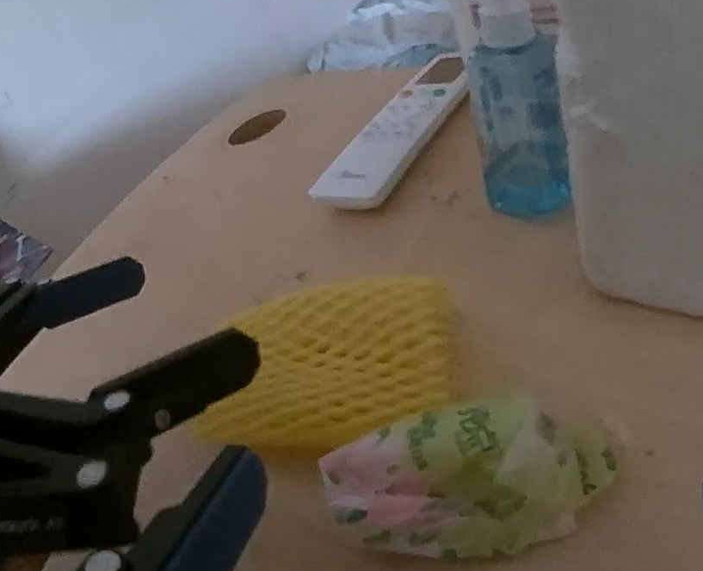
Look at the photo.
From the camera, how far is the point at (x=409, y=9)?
It's roughly 135.1 centimetres from the lens.
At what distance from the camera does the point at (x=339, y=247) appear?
Estimated at 28.4 centimetres.
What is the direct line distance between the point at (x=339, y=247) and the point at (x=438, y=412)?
14.2 centimetres or so.
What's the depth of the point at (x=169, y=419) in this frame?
Maybe 13.5 centimetres.
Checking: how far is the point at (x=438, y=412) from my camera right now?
I'd say 16.0 centimetres.
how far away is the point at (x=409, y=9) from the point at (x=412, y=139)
They're about 125.8 centimetres apart.
